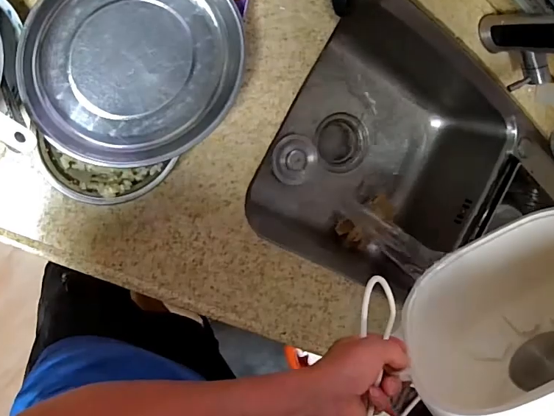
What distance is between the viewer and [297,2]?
50.0 cm

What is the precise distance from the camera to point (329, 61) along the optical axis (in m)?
0.759

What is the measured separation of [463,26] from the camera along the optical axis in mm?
578

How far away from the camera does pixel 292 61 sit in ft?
1.680

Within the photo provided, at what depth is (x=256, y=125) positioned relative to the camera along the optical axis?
0.515 meters

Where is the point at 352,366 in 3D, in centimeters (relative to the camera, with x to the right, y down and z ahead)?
(6.3, 12.9, 35.6)

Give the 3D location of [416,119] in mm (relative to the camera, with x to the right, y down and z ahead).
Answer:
(263, -178, 833)

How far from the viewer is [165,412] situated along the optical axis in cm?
28.4

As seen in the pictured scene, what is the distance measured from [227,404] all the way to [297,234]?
19.66 inches

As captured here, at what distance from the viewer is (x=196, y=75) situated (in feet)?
1.417

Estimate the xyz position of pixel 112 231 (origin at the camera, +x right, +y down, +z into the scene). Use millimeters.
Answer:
(-183, 21, 485)

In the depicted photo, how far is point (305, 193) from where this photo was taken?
0.783 meters

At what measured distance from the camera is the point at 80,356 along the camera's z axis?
0.450m

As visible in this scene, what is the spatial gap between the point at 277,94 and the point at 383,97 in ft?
1.188
